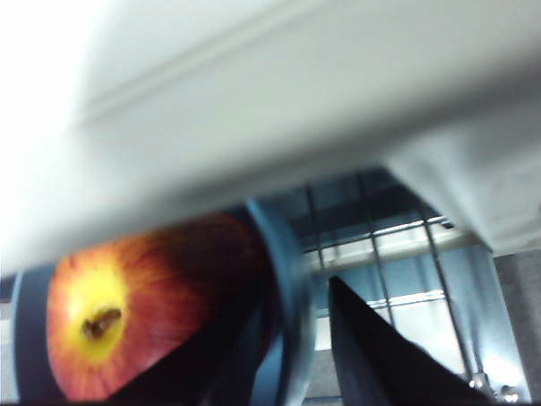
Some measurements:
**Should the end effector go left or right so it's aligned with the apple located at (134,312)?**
left

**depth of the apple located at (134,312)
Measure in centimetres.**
11.1

